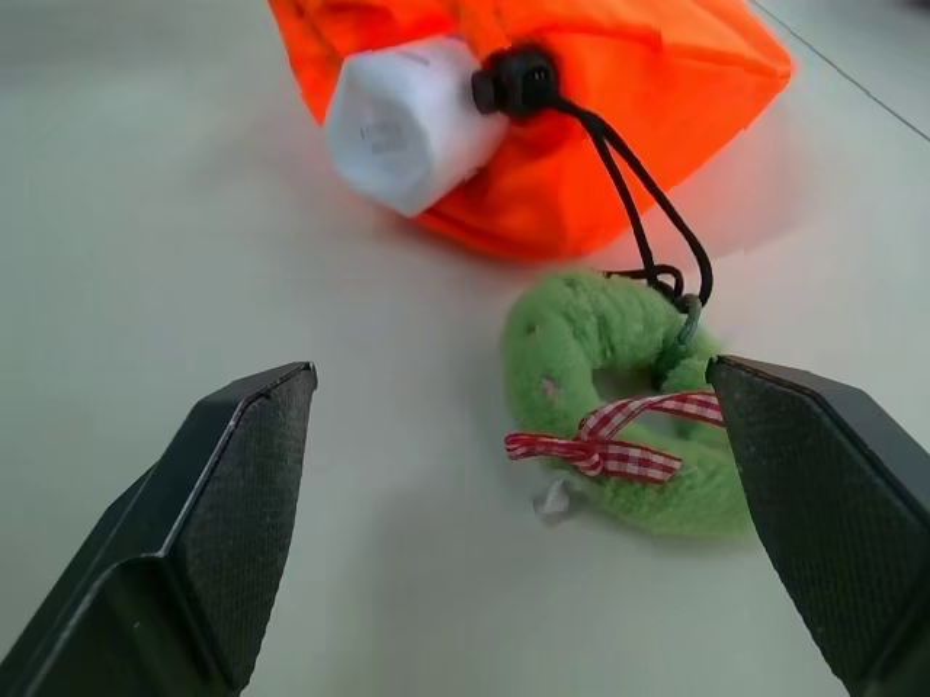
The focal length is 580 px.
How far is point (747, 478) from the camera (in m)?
0.087
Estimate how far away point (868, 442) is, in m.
0.065
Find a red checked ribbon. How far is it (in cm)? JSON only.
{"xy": [611, 445], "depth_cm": 12.3}
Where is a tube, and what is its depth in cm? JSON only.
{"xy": [398, 124], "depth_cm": 14.5}
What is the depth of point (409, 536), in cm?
11.9
